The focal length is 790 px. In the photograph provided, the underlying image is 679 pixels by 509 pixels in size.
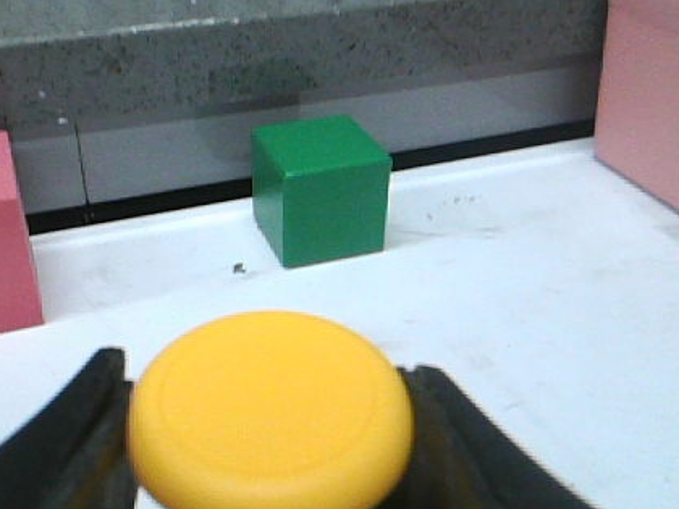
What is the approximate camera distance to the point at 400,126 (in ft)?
1.36

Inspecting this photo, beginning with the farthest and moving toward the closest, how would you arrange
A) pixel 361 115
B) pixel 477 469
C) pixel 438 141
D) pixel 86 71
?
pixel 438 141
pixel 361 115
pixel 86 71
pixel 477 469

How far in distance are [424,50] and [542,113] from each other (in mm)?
93

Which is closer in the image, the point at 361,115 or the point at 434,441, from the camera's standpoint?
the point at 434,441

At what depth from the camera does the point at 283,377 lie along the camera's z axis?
0.10 m

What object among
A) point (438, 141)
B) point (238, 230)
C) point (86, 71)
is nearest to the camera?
point (86, 71)

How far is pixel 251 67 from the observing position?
35.9 centimetres

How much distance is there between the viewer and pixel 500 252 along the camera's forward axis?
367 millimetres

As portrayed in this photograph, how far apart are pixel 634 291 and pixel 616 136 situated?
4.25 inches

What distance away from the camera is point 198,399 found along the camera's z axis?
3.87 inches

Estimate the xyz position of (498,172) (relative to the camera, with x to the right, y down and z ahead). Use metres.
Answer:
(0.085, -0.044, 0.432)

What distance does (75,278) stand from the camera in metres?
0.34

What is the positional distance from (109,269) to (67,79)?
0.273 feet

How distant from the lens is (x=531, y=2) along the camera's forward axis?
15.75 inches

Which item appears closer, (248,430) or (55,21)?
(248,430)

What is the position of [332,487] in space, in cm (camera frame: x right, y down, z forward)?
(-0.1, 2.6, 8.9)

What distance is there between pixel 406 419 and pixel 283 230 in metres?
0.24

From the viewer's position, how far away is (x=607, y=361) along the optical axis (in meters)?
0.31

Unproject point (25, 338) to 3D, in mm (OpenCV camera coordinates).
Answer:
(-122, 33, 302)

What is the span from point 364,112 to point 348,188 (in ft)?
0.25

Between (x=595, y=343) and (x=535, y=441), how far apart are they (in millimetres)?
63

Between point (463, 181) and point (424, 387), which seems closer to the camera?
point (424, 387)

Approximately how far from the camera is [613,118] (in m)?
0.42
